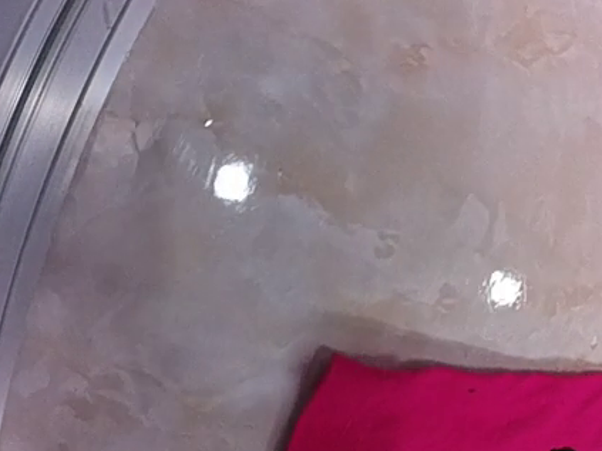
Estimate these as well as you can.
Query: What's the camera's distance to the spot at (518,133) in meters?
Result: 0.158 m
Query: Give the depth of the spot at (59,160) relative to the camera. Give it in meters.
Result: 0.129 m
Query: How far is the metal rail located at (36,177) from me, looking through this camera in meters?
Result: 0.129 m
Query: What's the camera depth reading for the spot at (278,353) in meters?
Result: 0.143 m
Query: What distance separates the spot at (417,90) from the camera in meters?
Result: 0.147 m
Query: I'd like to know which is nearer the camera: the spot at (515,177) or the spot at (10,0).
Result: the spot at (10,0)
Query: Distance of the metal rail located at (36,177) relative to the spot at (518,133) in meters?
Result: 0.155 m
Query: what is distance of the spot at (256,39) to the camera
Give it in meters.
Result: 0.134 m
